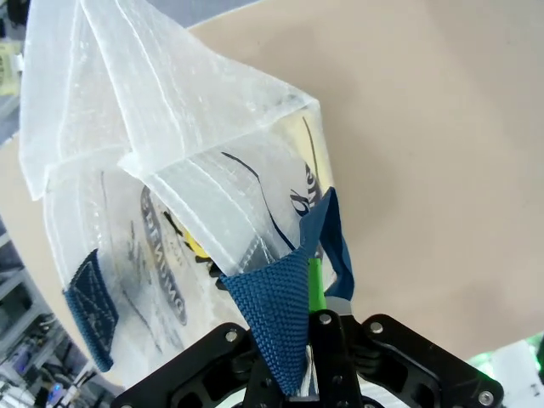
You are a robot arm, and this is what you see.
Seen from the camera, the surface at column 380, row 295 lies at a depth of 38.5 cm.
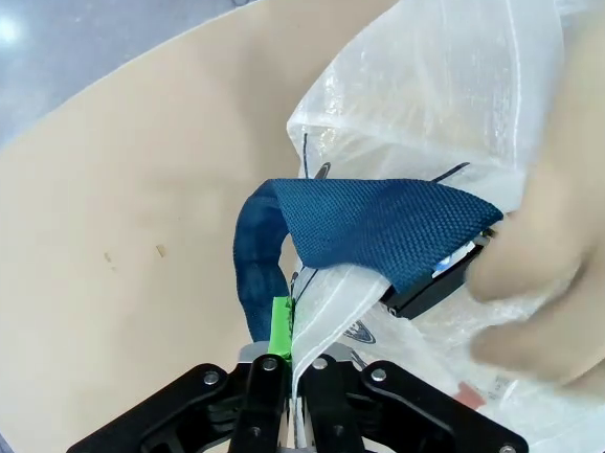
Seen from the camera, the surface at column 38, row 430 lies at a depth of 33.9 cm.
